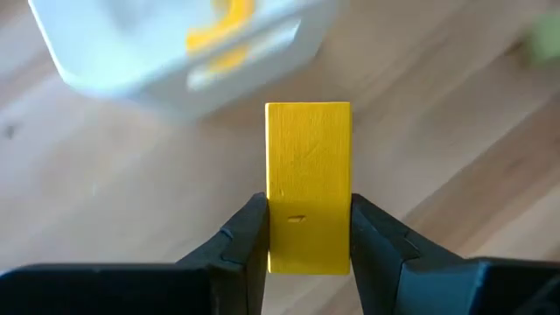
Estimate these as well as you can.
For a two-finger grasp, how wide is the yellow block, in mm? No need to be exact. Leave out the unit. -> 28
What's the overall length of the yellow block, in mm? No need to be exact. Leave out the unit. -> 58
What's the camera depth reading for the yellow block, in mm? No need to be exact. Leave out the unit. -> 94
